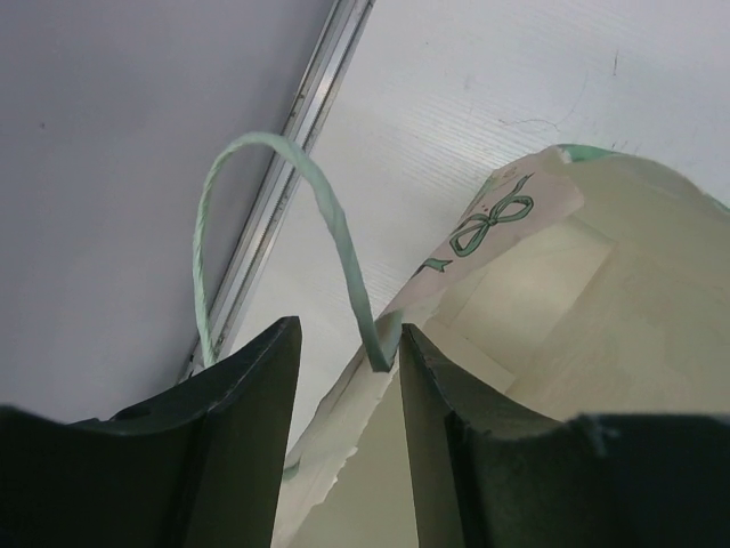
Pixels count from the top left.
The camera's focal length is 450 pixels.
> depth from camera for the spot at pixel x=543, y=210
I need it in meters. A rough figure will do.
approx. 0.12 m
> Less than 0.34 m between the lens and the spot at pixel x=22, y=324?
yes
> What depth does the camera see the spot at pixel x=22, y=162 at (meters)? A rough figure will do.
approx. 0.22 m
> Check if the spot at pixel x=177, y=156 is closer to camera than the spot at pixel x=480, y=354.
yes
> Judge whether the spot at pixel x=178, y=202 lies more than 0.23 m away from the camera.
yes
